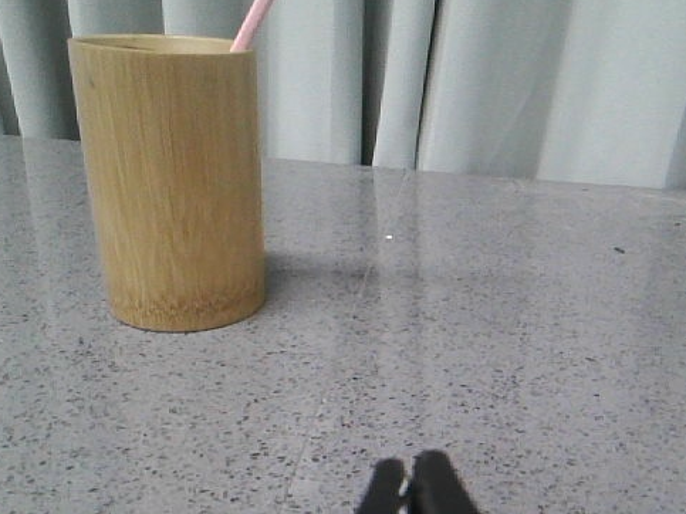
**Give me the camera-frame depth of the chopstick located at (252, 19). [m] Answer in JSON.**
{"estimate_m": 0.313}

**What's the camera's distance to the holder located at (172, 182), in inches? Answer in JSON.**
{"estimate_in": 12.0}

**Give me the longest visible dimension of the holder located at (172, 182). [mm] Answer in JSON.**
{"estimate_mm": 146}

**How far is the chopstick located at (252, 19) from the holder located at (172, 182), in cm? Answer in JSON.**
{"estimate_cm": 8.1}

